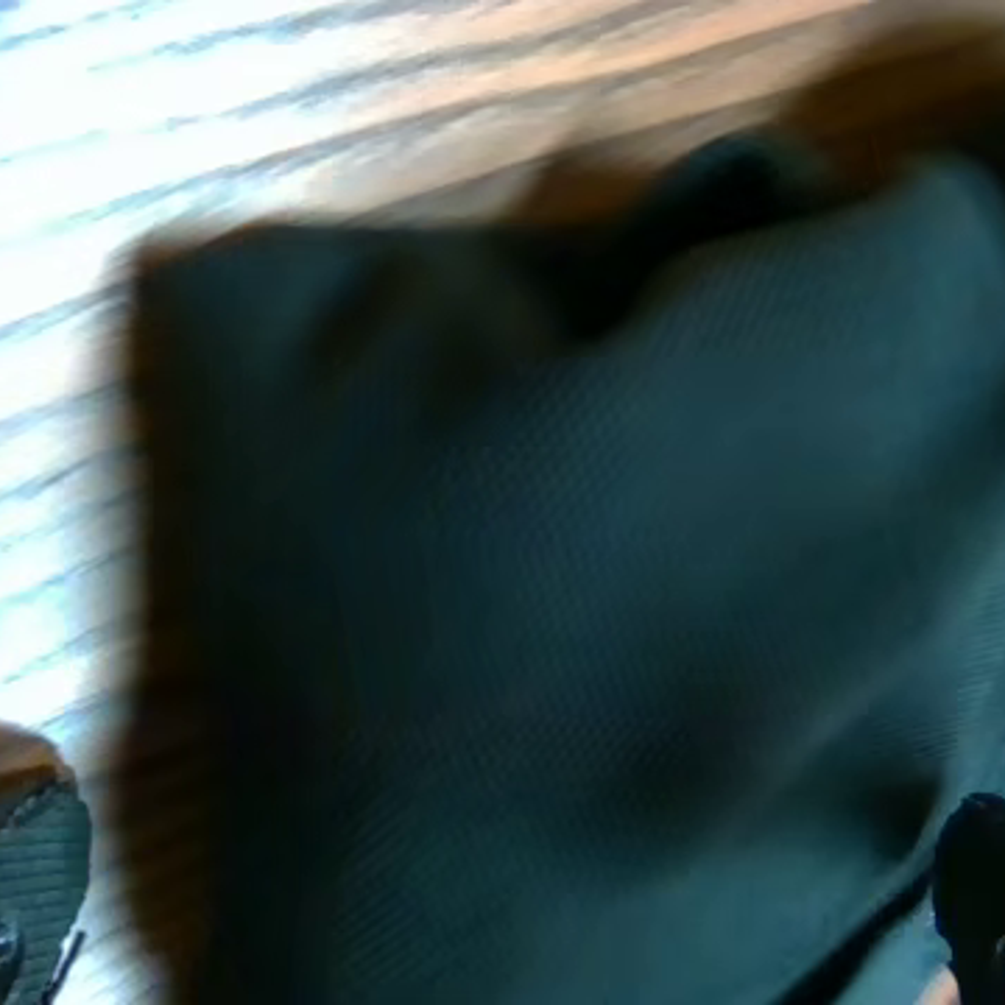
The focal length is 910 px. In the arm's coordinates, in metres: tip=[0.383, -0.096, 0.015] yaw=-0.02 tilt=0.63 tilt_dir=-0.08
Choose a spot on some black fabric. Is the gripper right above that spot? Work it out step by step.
Black fabric: pixel (713, 492)
Spot straight below the gripper: (475, 793)
Gap right in the picture ≈ 0.036 m
Gap up in the picture ≈ 0.025 m
Picture right, in the arm's axes = (cos(yaw), sin(yaw)) = (cos(-0.02), sin(-0.02)) = (1.000, -0.020)
Picture up, in the arm's axes = (-sin(yaw), cos(yaw)) = (0.020, 1.000)
Move = gap right × picture right + gap up × picture up = 0.036 × (1.000, -0.020) + 0.025 × (0.020, 1.000) = (0.036, 0.024) m
Target = tip + move = (0.383, -0.096) + (0.036, 0.024) = (0.419, -0.072) m
Distance to move = √(0.036² + 0.024²) = 0.043 m
Lined up (within 0.02 m)? 0.043 ≥ 0.02, so no
